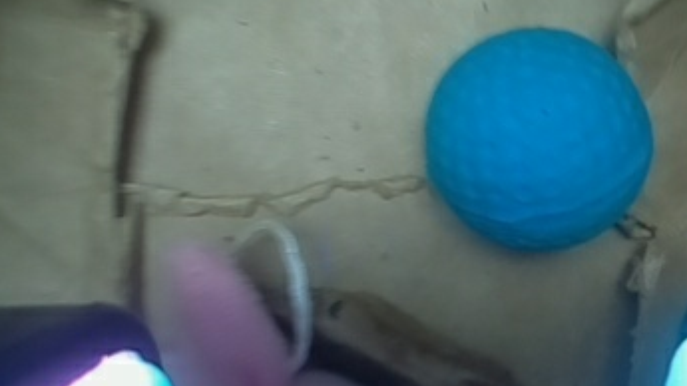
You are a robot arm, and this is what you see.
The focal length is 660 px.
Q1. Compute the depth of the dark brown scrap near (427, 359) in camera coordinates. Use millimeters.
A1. About 122 millimeters.

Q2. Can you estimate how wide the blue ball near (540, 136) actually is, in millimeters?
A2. I'd say 40 millimeters.

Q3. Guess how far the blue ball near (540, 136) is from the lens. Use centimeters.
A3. It's about 10.9 centimeters away.

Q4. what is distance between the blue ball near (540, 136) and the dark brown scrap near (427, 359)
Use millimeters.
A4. Around 47 millimeters, point to point.

